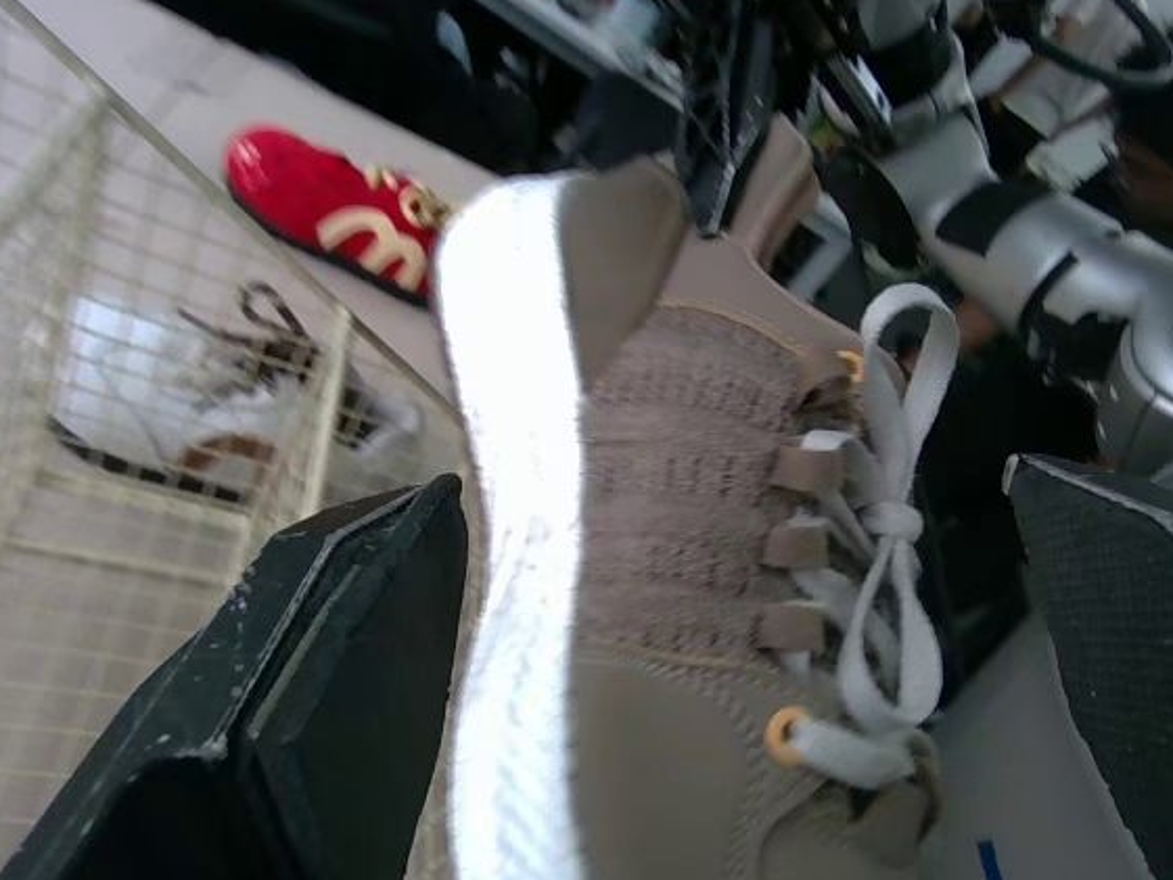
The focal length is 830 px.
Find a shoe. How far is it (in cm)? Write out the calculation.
Position in the image: (375, 222)
Endpoints: (314, 254), (353, 164)
Apparent span = sqrt((353 - 314)^2 + (254 - 164)^2) = 98 px
Real span ≈ 5.9 cm
Depth = focal length * real span / apparent span = 830 * 5.9 / 98 = 50.0 cm
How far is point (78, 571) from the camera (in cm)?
28.9
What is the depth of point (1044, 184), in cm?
35.3
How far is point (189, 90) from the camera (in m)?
0.531
